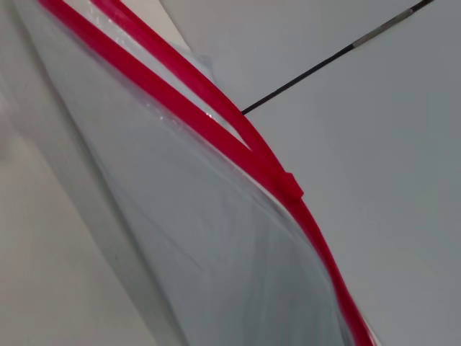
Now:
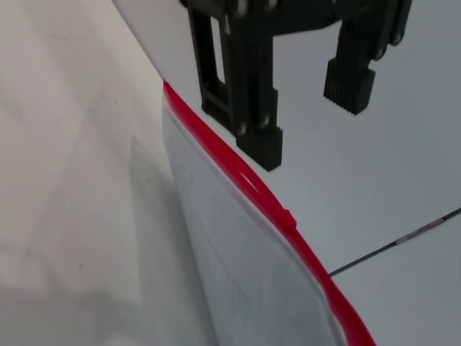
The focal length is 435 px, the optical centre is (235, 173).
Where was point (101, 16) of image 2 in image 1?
out of view
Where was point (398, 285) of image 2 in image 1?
[350, 101]
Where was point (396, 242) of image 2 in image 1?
[352, 45]
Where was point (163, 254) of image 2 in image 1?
[53, 48]
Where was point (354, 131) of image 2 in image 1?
out of view
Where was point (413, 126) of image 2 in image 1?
out of view
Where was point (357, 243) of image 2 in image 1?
[306, 52]
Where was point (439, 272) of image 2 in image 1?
[399, 79]
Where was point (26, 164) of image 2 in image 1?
out of view
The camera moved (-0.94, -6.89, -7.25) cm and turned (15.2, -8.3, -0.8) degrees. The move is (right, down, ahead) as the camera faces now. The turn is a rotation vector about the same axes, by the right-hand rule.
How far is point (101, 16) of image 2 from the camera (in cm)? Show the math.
Match in image 1: out of view, so can't triangulate
Depth by eye ≈ 47.9 cm
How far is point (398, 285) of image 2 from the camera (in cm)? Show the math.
Match in image 1: (350, 101)
Lens distortion: small
With the camera's turn undone = (350, 101) rotated by (-15.2, 8.3, 0.8) degrees = (420, 219)
Parallax in y = 219 − 285 = -66 px
Pixels from centre = 219 − 173 = 46 px
Depth = (focal length × move down − pixels from centre × move ahead) / parallax = (435 × (-6.89) − 46 × (-7.25)) / (-66) = (-2997.15 − (-333.5)) / (-66) = -2663.65 / (-66) = 40.4 cm
